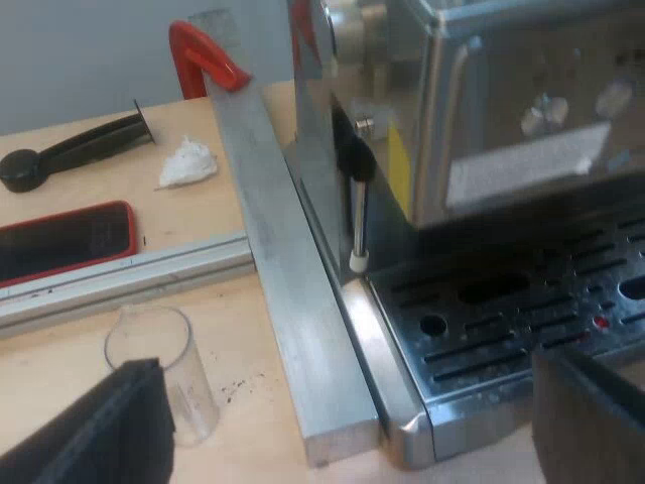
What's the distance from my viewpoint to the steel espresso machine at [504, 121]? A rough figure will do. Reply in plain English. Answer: Its depth is about 228 mm.
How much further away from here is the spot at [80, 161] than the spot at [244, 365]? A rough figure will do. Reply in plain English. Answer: About 159 mm further away.
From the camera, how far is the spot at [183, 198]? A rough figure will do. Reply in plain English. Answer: The spot at [183, 198] sits about 606 mm away.
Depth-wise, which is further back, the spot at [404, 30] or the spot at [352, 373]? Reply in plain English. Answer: The spot at [352, 373] is further.
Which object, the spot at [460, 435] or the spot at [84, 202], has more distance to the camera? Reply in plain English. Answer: That's the spot at [84, 202].
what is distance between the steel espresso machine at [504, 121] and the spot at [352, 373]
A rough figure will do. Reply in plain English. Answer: Approximately 232 mm.
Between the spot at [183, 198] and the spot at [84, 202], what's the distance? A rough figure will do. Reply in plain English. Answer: Roughly 99 mm in a straight line.
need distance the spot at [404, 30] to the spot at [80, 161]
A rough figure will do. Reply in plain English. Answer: Estimated: 514 mm.
